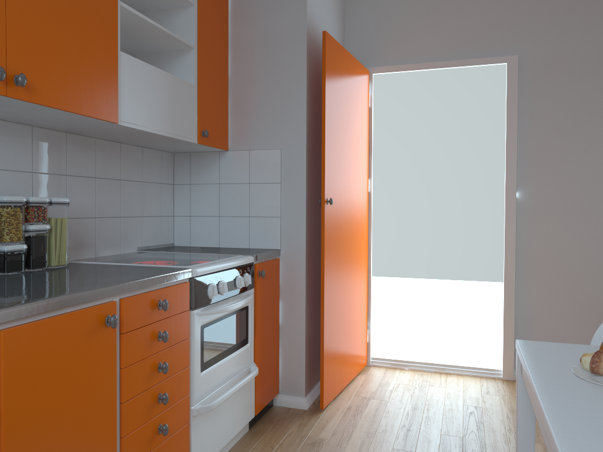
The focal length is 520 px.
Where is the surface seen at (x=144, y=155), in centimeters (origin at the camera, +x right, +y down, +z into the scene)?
(-76, -35, 280)

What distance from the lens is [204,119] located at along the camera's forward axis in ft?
8.78

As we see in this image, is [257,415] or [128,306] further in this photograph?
[257,415]

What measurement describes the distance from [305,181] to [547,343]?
174 cm

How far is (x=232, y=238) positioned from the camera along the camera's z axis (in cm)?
296

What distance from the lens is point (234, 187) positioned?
2.95 m

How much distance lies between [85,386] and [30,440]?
201 millimetres

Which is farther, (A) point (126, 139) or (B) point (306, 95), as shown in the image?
(B) point (306, 95)

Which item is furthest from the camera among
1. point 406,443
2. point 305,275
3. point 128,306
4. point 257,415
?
point 305,275

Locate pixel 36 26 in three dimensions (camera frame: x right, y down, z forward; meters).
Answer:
(-0.78, -0.61, 1.63)

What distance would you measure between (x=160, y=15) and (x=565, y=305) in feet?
9.54

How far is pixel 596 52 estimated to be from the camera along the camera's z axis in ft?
10.4

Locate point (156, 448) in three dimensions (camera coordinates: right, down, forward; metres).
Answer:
(-0.43, 0.76, 1.73)

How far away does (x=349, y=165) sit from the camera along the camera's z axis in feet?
10.4

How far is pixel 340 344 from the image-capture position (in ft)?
10.0

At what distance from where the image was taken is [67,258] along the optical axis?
1.97 metres

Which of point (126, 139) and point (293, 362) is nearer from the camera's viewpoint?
point (126, 139)

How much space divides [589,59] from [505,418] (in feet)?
7.13

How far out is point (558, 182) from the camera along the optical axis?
324 cm

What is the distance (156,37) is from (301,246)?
1.27 meters

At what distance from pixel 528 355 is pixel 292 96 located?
2.02 m

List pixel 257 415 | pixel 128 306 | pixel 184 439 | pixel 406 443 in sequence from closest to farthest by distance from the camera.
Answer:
pixel 128 306
pixel 184 439
pixel 406 443
pixel 257 415

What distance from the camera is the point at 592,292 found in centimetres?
319
